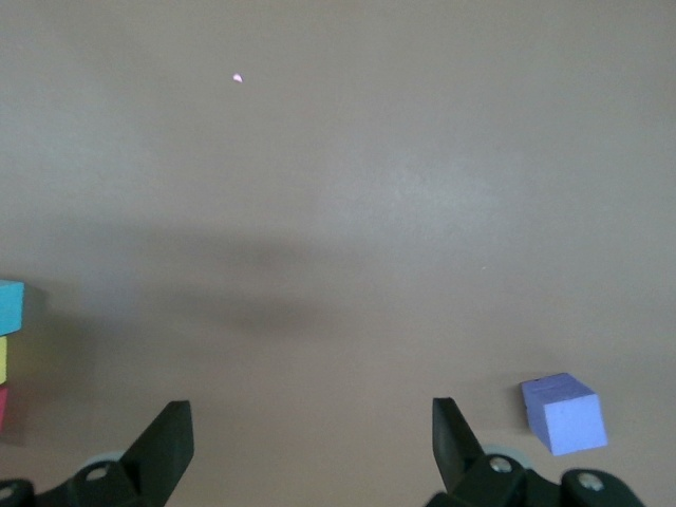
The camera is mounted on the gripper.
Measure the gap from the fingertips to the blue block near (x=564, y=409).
37.3 centimetres

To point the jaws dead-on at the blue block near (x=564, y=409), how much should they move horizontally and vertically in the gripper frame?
24.8 centimetres right; 13.1 centimetres down

